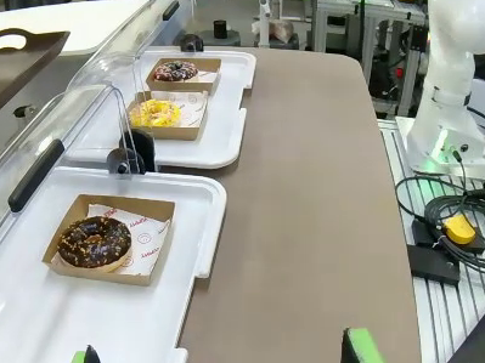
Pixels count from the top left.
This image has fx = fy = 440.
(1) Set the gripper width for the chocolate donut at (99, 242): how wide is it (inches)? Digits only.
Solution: 3.5
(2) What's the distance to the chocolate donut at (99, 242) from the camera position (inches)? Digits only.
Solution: 21.3
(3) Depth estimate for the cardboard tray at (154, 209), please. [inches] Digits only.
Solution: 23.2
